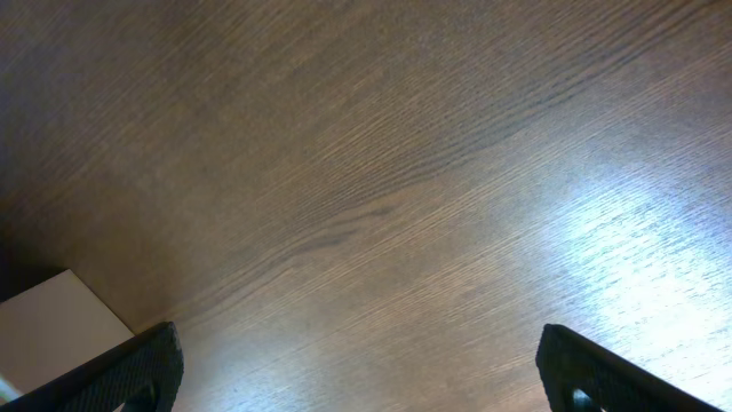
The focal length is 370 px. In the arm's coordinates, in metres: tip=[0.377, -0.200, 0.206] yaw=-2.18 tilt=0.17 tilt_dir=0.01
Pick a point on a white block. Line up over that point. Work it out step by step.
White block: pixel (52, 326)
Going straight down, the gripper lands at: (390, 172)
Error right in the image: about -0.286 m
Error up in the image: about -0.132 m
Image right, in the arm's axes = (cos(yaw), sin(yaw)) = (cos(-2.18), sin(-2.18)) = (-0.572, -0.820)
Image up, in the arm's axes = (-sin(yaw), cos(yaw)) = (0.820, -0.572)
Move = error right * image right + error up * image up = -0.286 * (-0.572, -0.820) + (-0.132) * (0.820, -0.572) = (0.055, 0.310) m
New position = tip + move = (0.377, -0.200) + (0.055, 0.310) = (0.432, 0.110) m
Distance to move = sqrt(0.055^2 + 0.310^2) = 0.315 m
Lined up already (within 0.02 m)? 0.315 >= 0.02, so no
